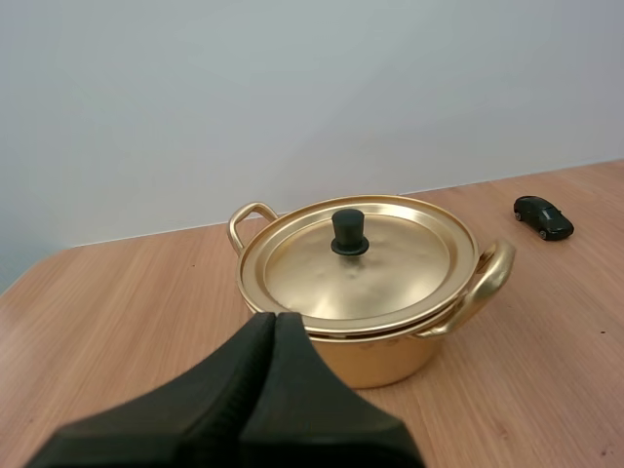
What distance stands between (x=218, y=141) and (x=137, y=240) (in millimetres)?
172

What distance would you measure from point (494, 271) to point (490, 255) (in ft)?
0.079

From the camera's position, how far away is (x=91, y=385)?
29.2 cm

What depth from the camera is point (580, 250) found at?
0.353 m

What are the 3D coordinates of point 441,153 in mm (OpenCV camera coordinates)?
(154, -100, 476)

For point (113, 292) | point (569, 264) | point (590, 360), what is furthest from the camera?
point (113, 292)

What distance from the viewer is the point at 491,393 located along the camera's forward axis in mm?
242

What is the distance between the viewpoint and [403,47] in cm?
41.0

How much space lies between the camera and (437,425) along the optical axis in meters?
0.229

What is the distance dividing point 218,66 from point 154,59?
66mm

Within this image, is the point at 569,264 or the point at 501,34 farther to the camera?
the point at 501,34

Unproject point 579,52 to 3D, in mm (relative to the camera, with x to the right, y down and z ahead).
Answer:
(297, -206, 427)

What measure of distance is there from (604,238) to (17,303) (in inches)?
23.85

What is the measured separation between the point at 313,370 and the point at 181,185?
434 millimetres

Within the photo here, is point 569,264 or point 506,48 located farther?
point 506,48

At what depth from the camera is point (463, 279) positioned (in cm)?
22.5

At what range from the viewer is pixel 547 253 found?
1.161 feet

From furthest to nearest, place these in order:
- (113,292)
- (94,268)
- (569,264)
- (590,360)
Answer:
(94,268) > (113,292) > (569,264) > (590,360)

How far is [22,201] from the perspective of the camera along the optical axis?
0.462m

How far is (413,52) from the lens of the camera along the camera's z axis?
41.4 centimetres

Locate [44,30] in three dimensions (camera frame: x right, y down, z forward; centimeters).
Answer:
(-27.2, -20.1, 37.3)

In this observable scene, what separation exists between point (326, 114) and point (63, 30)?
27.8 centimetres

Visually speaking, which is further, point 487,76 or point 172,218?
point 172,218
